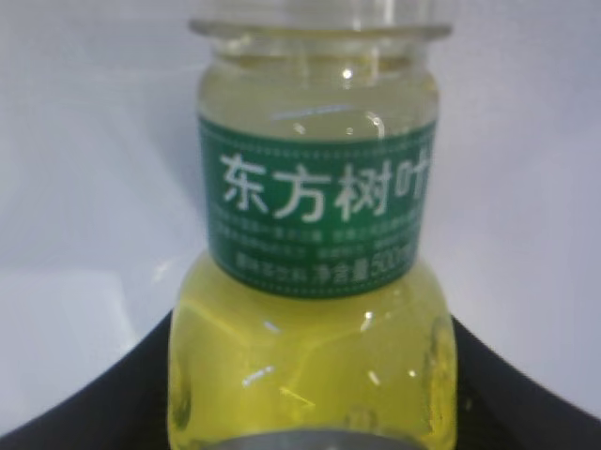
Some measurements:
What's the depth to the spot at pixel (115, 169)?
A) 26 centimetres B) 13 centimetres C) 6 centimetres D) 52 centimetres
B

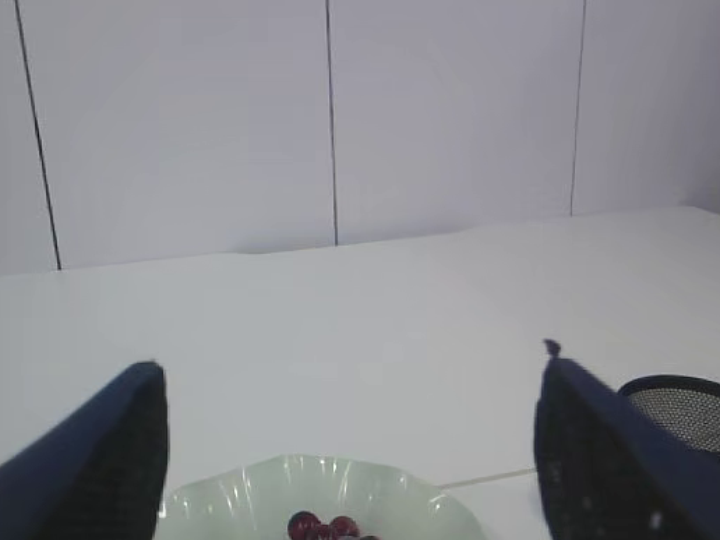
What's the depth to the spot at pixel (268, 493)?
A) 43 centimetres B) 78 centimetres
A

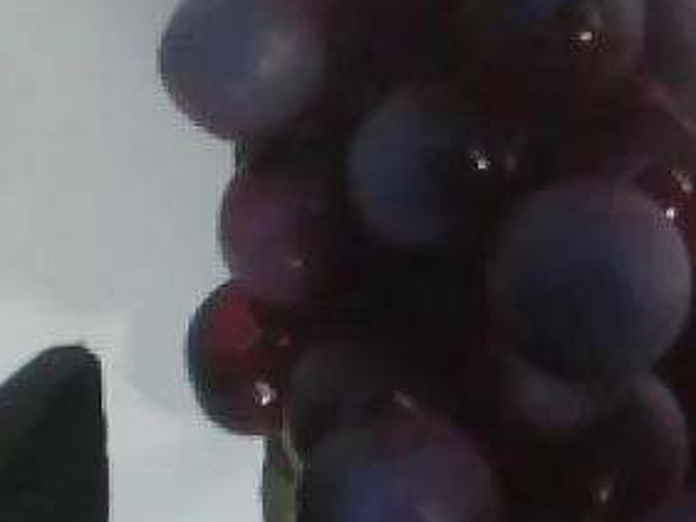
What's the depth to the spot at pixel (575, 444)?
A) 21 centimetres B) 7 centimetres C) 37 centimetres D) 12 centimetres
D

